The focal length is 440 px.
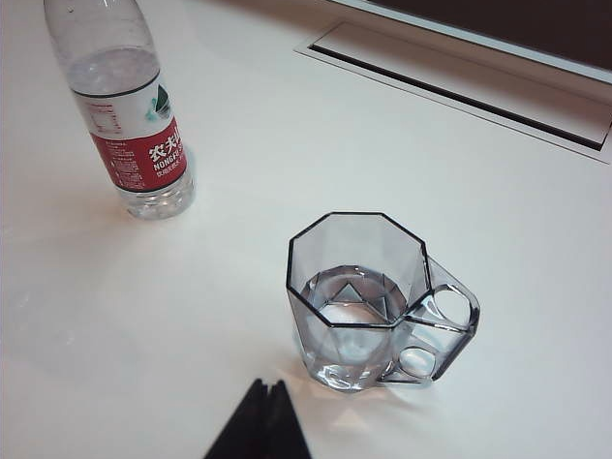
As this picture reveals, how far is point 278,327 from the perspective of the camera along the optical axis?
0.321 m

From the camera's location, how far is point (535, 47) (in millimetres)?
549

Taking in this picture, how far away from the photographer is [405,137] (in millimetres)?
464

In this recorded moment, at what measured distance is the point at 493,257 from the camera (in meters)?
0.362

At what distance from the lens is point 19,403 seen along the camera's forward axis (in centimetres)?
28.9

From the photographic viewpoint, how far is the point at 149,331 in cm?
32.1

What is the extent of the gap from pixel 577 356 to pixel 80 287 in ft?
1.208

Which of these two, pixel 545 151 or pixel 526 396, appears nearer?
pixel 526 396

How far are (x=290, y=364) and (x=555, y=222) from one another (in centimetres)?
26.4

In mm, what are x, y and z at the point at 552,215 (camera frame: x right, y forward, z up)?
(219, 391, 13)

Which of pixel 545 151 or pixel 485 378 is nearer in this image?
pixel 485 378

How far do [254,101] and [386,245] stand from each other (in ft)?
1.028

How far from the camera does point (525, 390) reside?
0.950 ft

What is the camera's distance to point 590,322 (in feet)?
1.054

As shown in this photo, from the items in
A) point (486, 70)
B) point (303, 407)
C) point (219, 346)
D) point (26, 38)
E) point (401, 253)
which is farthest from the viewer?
point (26, 38)

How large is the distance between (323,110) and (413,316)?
0.333 meters

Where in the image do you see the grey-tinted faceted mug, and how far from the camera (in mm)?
[366, 296], 309 mm

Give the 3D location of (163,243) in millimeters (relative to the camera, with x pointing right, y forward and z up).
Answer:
(-120, 374, -12)
